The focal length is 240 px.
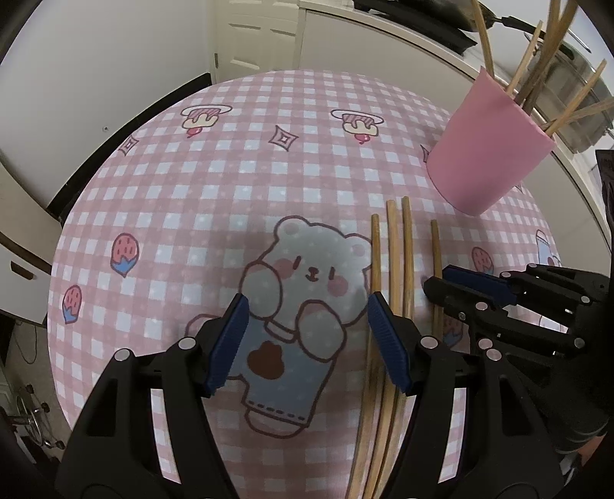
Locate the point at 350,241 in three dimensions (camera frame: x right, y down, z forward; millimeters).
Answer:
(26, 3, 151)

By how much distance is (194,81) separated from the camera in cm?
118.1

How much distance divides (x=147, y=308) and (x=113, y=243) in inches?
2.29

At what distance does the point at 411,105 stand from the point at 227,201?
0.811 feet

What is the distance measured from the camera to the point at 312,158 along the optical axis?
0.178 meters

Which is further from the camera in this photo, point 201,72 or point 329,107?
point 201,72

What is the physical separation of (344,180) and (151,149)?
0.169 meters

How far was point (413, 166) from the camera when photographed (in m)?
0.191

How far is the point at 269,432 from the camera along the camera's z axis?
0.313ft

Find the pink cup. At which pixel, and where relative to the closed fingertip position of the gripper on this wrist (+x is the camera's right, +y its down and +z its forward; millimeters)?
(487, 154), offset (128, -93, -5)

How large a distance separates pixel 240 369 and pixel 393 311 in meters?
0.095

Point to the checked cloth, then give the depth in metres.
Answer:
[230, 184], 0.158 metres

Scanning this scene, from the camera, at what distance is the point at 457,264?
0.155m

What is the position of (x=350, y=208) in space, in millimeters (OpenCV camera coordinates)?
(29, -19, 162)

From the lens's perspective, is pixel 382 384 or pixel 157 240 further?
pixel 157 240

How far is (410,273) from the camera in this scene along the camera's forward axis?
144mm

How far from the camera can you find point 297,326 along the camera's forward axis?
0.125 m

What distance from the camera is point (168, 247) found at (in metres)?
0.133

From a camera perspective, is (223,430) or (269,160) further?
(269,160)
